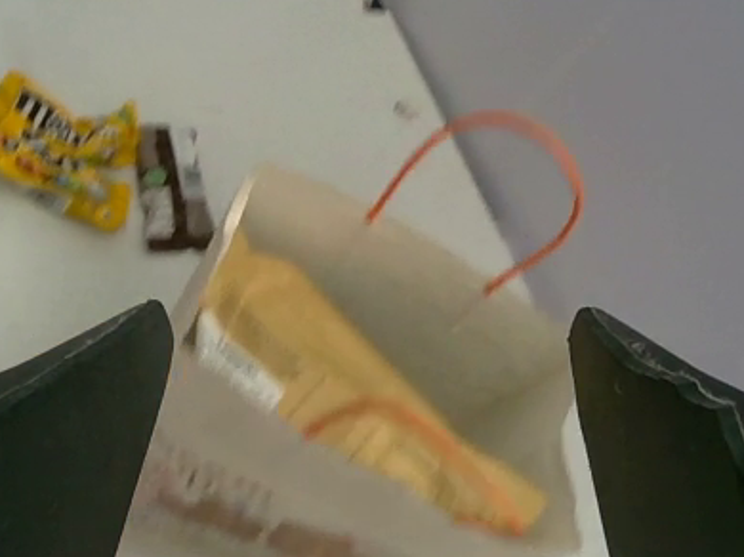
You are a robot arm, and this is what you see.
**Question:** How far does the hand need to go straight ahead to be even with the cream paper carrier bag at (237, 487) (mm)? Format: JSON
**Answer:** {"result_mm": 60}

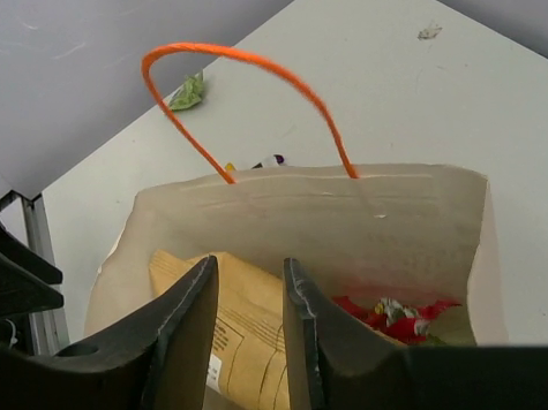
**Question:** How far does the hand need to go straight ahead to be even with the bag at (403, 232) (mm)? Format: JSON
**Answer:** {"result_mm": 85}

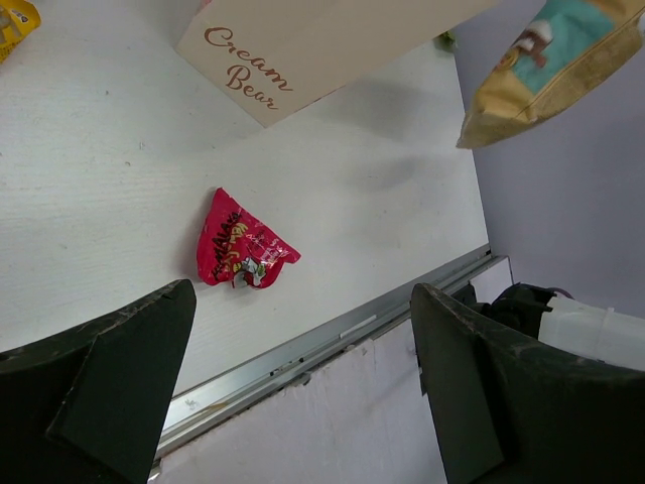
**Question:** How far does the hand need to go straight ahead to be even with the yellow candy packet at (18, 15) (mm)? Format: JSON
**Answer:** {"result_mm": 181}

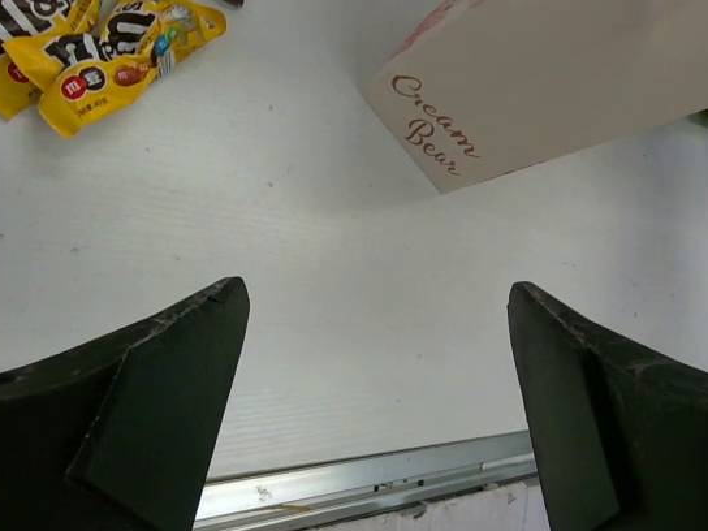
**Question:** How far does the hand need to go straight ahead to be even with the cream paper bag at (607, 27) (mm)? Format: JSON
**Answer:** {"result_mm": 155}

